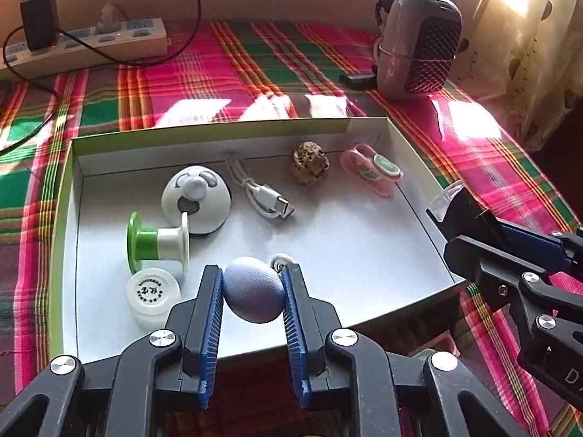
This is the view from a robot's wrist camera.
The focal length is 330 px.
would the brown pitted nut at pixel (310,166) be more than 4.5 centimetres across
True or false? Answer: false
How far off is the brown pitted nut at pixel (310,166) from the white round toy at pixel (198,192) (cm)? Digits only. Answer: 8
